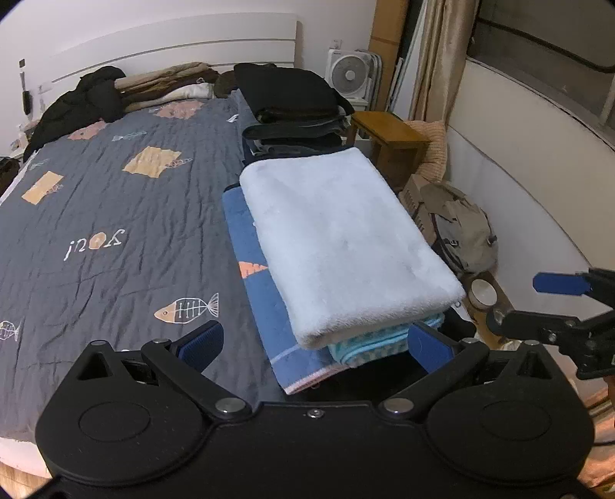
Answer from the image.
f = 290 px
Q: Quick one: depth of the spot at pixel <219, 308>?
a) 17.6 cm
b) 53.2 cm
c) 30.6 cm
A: b
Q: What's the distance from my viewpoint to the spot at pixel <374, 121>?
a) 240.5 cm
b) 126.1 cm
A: b
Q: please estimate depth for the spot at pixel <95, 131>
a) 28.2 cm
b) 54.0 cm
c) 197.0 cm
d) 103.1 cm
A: d
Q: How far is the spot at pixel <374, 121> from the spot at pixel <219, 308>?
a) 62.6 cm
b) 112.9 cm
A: b
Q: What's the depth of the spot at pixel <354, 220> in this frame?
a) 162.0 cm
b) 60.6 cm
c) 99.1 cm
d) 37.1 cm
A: d
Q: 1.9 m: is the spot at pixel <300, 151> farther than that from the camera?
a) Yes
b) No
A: b
